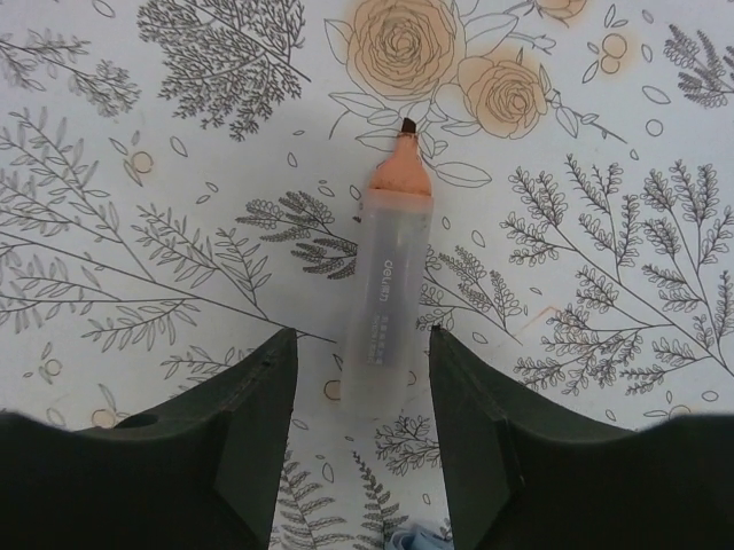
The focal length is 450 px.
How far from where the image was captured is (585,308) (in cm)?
16.8

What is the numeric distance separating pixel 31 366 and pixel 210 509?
14.0 cm

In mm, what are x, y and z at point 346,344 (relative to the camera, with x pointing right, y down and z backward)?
(-7, 23, -161)

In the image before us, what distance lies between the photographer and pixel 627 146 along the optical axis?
0.161 meters

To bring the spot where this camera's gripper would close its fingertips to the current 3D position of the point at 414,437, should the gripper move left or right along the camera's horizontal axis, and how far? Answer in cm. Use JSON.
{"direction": "right", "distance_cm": 1.9}

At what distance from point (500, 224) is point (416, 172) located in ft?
0.125

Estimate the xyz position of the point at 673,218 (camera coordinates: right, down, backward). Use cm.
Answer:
(11.3, -2.3, -16.5)

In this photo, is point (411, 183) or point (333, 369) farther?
point (333, 369)

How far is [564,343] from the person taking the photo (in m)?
0.169

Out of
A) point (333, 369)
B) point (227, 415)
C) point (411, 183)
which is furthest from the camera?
point (333, 369)

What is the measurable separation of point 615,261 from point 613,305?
0.64 inches

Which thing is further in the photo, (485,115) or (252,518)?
(485,115)

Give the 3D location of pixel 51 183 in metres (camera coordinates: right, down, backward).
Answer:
(-0.112, -0.034, -0.157)

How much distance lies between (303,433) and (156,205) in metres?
0.099

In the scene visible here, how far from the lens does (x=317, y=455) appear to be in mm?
172

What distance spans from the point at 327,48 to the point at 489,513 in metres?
0.147

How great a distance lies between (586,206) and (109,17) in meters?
0.179

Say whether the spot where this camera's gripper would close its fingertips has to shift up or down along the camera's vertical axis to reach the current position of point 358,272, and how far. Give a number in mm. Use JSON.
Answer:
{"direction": "up", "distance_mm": 22}

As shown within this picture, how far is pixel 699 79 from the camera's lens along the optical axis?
15.9cm

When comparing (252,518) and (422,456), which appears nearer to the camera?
(252,518)

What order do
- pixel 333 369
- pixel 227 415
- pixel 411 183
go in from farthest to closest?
pixel 333 369 > pixel 411 183 > pixel 227 415

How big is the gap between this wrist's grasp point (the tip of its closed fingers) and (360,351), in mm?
7

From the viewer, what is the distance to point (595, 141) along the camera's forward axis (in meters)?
0.161

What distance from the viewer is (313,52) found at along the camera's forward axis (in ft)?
0.507

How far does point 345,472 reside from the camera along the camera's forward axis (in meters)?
0.173

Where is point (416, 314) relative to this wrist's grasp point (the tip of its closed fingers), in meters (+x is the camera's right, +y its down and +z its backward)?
(0.019, -0.007, -0.008)

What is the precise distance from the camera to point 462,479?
0.095 meters
